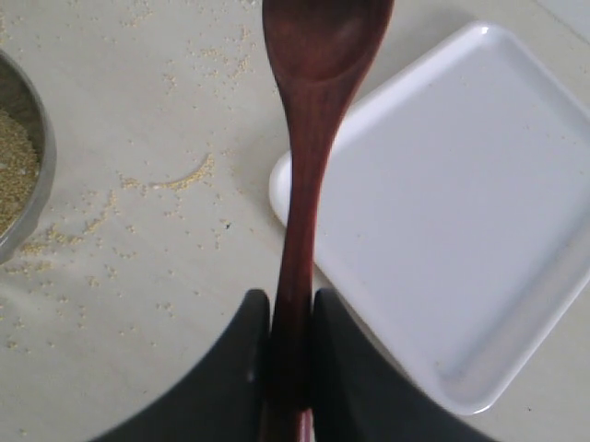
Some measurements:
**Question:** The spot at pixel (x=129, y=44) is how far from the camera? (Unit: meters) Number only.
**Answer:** 0.311

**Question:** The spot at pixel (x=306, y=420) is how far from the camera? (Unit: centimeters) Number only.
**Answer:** 9.7

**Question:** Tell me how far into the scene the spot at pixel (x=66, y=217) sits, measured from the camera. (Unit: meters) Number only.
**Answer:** 0.265

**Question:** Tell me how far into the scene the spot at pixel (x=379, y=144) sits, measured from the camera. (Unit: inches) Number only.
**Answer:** 13.0

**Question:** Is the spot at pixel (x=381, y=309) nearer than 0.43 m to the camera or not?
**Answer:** yes

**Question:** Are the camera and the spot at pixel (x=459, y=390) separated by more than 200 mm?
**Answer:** yes

